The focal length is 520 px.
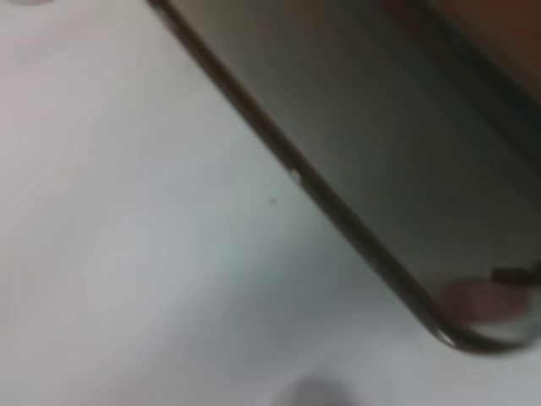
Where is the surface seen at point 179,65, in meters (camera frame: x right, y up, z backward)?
(-0.052, 0.090, -0.356)

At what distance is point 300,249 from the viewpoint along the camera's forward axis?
333 millimetres

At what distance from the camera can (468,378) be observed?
1.022 ft

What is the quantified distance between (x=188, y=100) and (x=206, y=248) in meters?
0.100

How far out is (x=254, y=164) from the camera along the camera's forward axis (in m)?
0.344

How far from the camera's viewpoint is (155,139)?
34.9 cm

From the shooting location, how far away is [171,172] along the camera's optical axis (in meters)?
0.345

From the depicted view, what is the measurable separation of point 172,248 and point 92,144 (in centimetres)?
8.9

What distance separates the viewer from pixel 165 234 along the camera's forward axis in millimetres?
340

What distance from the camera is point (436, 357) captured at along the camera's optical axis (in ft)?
1.038

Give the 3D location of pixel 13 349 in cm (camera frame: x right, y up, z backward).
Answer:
(-15.4, -9.6, -33.6)

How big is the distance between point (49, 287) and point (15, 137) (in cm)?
10.3

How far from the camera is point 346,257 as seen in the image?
0.331 metres

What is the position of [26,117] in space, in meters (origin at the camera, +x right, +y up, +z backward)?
(-0.155, 0.054, -0.357)

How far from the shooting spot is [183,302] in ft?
1.091

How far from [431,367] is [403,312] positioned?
1.37 inches

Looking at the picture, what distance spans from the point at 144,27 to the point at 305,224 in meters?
0.174
